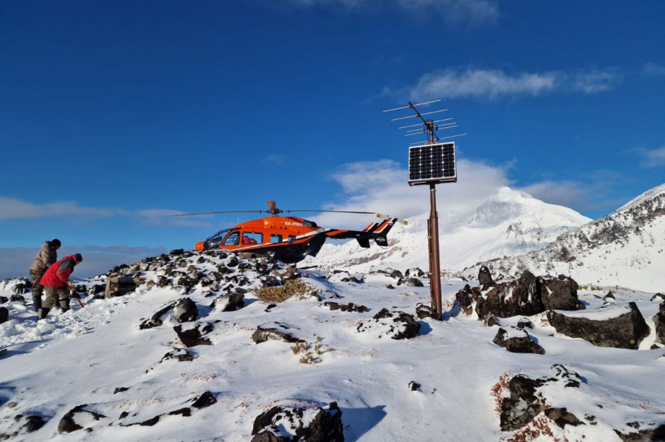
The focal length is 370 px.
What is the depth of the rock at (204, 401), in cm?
477.3
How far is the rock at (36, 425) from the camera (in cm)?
518.4
